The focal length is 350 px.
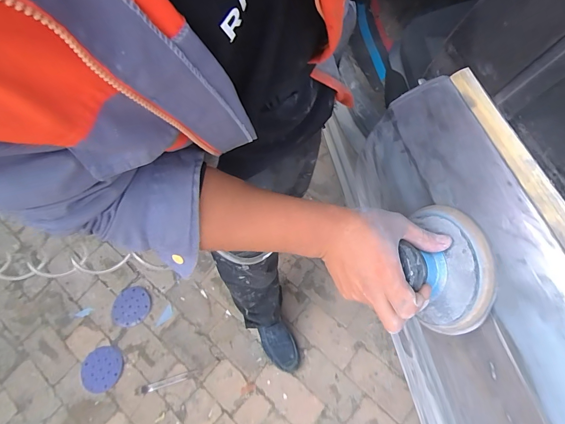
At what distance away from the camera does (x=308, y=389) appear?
1.159 m

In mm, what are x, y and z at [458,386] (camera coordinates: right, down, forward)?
(226, 223, 436)

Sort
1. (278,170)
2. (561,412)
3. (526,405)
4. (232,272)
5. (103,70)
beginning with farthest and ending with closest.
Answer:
(232,272)
(278,170)
(526,405)
(561,412)
(103,70)

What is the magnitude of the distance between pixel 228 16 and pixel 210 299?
3.965ft

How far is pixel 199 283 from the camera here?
1.368 metres

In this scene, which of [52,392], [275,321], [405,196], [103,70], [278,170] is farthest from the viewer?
[52,392]

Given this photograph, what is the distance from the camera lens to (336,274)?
0.382 meters

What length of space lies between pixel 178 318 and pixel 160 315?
64 mm

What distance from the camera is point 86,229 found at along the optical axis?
341 mm

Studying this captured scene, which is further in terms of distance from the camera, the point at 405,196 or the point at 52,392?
the point at 52,392

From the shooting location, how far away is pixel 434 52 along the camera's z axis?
93.8cm

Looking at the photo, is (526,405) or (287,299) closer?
(526,405)

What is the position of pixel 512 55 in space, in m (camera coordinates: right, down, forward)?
(0.234, -0.159, 0.319)

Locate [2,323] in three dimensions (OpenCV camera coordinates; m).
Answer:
(-0.988, 0.392, 1.383)

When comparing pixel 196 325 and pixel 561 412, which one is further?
pixel 196 325

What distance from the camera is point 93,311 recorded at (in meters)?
1.368

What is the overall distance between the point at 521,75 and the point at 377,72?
1.119 metres

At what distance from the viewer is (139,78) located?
22.9 centimetres

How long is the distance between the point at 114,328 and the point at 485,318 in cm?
132.0

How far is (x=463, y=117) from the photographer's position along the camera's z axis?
379 mm

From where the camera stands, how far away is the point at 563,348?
0.287 m

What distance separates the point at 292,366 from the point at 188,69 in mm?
1104

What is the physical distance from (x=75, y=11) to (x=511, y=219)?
0.385m
